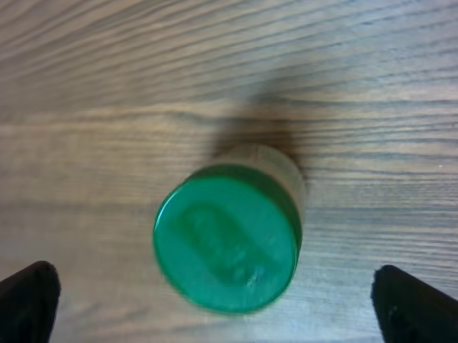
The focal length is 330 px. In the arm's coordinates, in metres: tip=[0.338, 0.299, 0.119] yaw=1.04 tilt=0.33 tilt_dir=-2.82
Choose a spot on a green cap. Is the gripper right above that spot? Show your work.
Green cap: pixel (227, 233)
Going straight down, the gripper lands at: (248, 226)
Offset right in the image ≈ -0.008 m
Offset up in the image ≈ -0.004 m
Image right, in the arm's axes = (cos(yaw), sin(yaw)) = (cos(1.04), sin(1.04)) = (0.506, 0.862)
Image up, in the arm's axes = (-sin(yaw), cos(yaw)) = (-0.862, 0.506)
Move = offset right × image right + offset up × image up = -0.008 × (0.506, 0.862) + (-0.004) × (-0.862, 0.506) = (-0.001, -0.009) m
Target = tip + move = (0.338, 0.299) + (-0.001, -0.009) = (0.337, 0.290) m
Distance to move = √((-0.001)² + (-0.009)²) = 0.009 m
Lined up (within 0.02 m)? 0.009 < 0.02, so yes
